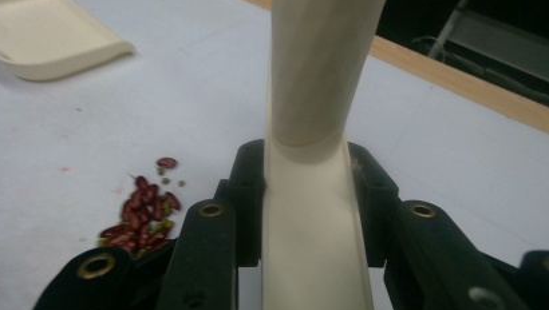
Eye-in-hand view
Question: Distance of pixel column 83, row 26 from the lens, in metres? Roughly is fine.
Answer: 0.32 metres, roughly.

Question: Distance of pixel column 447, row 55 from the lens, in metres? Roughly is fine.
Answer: 1.44 metres, roughly.

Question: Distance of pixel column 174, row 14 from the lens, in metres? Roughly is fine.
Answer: 0.36 metres, roughly.

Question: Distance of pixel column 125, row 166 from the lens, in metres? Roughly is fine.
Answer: 0.21 metres, roughly.

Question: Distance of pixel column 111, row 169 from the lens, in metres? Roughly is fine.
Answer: 0.21 metres, roughly.

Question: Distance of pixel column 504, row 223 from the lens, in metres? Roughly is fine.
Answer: 0.21 metres, roughly.

